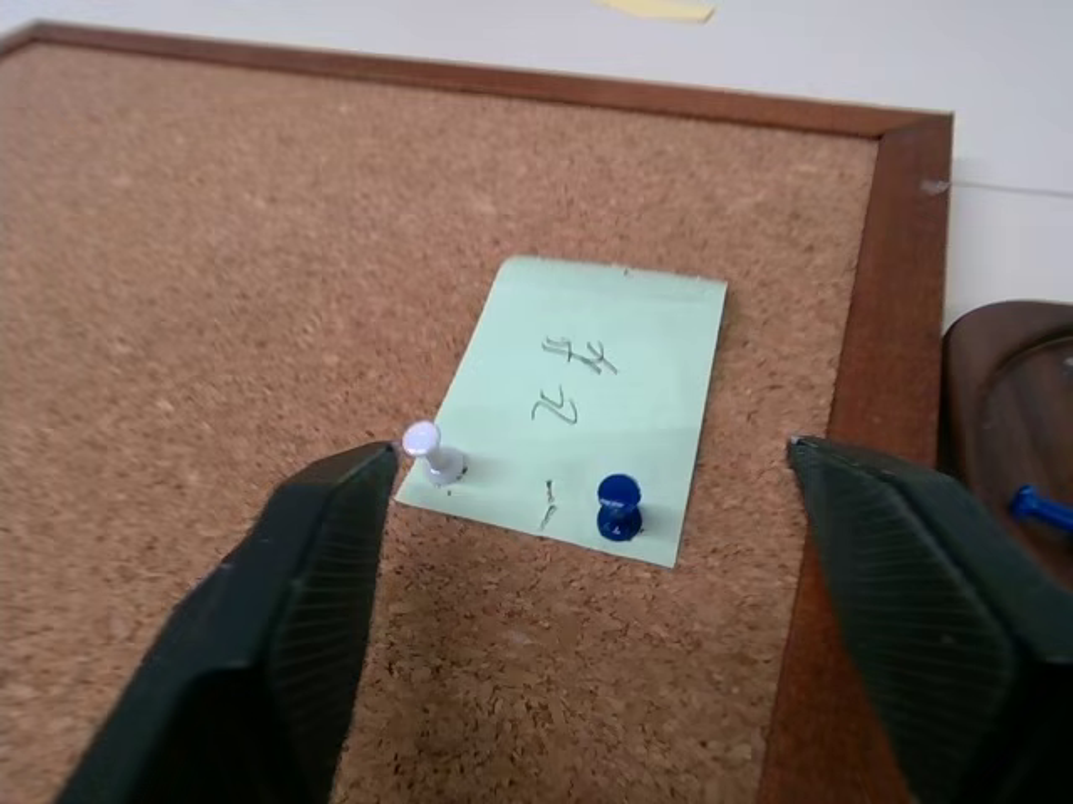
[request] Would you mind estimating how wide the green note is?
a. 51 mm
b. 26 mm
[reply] a. 51 mm
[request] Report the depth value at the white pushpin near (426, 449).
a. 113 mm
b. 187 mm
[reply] a. 113 mm
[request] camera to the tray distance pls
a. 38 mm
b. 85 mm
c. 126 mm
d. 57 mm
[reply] c. 126 mm
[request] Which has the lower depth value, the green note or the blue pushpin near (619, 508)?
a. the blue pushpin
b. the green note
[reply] a. the blue pushpin
